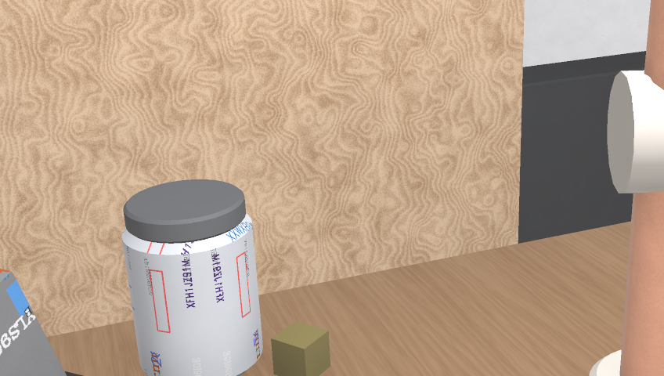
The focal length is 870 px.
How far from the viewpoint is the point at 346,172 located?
1.023 meters

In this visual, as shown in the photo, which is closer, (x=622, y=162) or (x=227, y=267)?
(x=622, y=162)

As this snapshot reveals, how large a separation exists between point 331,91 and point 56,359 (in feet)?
2.250

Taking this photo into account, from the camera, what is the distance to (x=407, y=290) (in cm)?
66.8

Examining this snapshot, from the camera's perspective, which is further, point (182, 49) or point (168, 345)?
point (182, 49)

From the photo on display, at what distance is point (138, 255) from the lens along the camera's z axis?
0.525m

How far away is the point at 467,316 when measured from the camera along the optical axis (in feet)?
2.048

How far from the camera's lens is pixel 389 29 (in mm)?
984

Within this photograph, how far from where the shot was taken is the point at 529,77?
61.44 inches

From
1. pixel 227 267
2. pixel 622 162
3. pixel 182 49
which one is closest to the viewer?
pixel 622 162

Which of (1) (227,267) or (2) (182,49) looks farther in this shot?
(2) (182,49)

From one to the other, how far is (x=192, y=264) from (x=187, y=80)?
1.458ft

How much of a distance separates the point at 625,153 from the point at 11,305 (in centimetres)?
28.5

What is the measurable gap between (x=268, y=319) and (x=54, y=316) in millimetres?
421

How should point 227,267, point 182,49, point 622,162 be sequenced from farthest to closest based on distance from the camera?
point 182,49, point 227,267, point 622,162

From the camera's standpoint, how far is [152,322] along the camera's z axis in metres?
0.538

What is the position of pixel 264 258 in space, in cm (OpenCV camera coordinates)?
(-8.0, 8.3, 102.3)

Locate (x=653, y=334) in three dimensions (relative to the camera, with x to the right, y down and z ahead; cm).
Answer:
(16.6, 7.5, 44.7)

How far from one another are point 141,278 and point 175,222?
0.046 meters

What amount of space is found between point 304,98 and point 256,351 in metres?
0.458

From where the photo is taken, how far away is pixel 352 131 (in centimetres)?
100.9

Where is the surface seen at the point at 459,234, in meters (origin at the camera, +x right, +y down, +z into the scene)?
(0.162, 0.059, 1.102)

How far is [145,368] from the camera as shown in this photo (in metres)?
0.561
